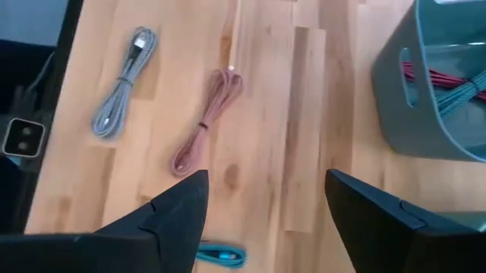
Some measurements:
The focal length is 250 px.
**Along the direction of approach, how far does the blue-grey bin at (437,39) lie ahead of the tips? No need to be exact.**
26 cm

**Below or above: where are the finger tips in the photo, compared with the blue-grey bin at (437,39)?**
below

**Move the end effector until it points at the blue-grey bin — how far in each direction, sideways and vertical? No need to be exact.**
25 cm right, 6 cm up

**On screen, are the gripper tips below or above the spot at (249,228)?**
above

